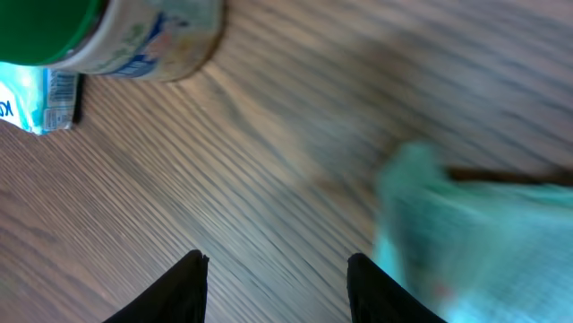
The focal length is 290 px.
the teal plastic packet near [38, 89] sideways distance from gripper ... left: 12.4 cm
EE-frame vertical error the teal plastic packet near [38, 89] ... up: 4.3 cm
